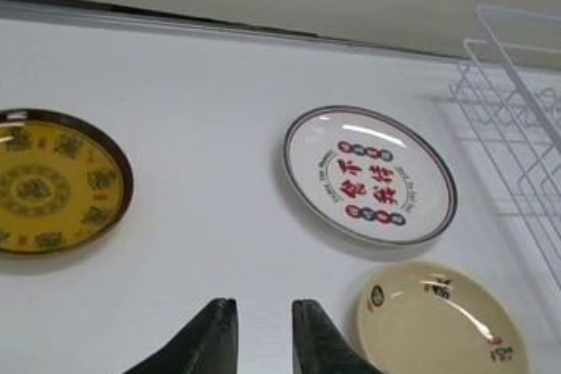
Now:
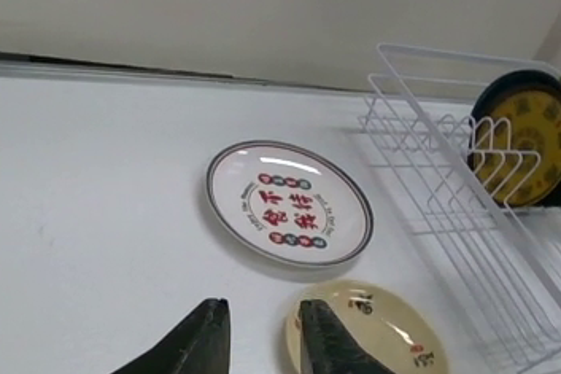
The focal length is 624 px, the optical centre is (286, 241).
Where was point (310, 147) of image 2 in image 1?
[395, 115]
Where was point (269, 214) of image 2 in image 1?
[347, 185]
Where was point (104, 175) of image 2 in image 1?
[179, 134]
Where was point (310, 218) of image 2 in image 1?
[390, 192]
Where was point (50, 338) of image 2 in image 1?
[115, 301]
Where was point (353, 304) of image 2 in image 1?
[429, 289]
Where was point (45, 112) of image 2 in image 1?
[124, 65]
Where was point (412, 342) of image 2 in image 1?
[489, 334]
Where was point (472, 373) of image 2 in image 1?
[553, 372]
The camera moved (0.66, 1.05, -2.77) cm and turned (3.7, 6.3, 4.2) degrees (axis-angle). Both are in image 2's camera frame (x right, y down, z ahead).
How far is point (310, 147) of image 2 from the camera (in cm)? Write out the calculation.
Same point in image 1: (395, 115)
Lens distortion: small
Without the rotation = (395, 115) rotated by (-3.7, -6.3, -4.2) degrees = (317, 153)
Disparity in x = 317 - 310 = 7 px, too small to triangulate
Depth by eye ~ 72.8 cm
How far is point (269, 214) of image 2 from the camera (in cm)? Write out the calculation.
Same point in image 1: (347, 185)
Lens distortion: small
Without the rotation = (347, 185) rotated by (-3.7, -6.3, -4.2) degrees = (275, 224)
Disparity in y = 224 - 214 = 10 px
Pixels from centre = 224 - 241 = -17 px
Depth = (focal length * move down - pixels from centre * move ahead) / disparity = (624 * 1.05 - (-17) * (-2.77)) / 10 = (655.2 - 47.09) / 10 = 608.11 / 10 = 60.8 cm
